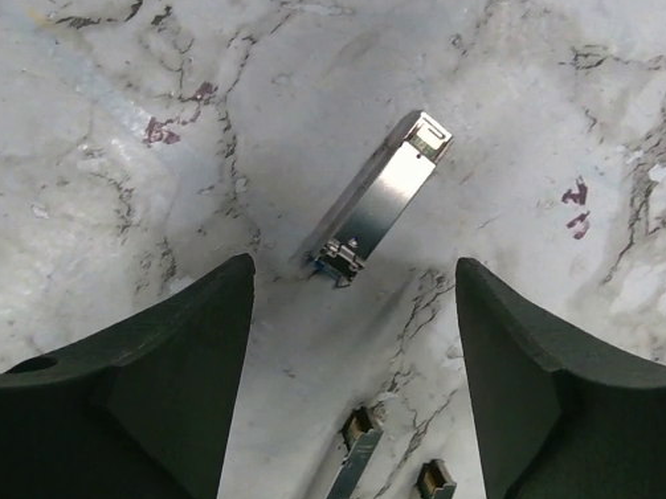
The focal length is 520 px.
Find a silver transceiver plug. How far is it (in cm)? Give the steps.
Location: (380, 197)
Edge pixels: (351, 181), (398, 218)
Span in the image = √((398 - 351)² + (218 - 181)²) = 60 px
Real span ≈ 1.9 cm
Depth = focal length × real span / span in the image = 520 × 1.9 / 60 = 16.5 cm
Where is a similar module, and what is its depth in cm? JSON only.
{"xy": [358, 450], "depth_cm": 16.4}
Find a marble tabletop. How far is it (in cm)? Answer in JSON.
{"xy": [109, 39], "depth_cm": 13.9}
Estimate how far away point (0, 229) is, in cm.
14.2
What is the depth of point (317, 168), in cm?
15.8
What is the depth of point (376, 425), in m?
0.168
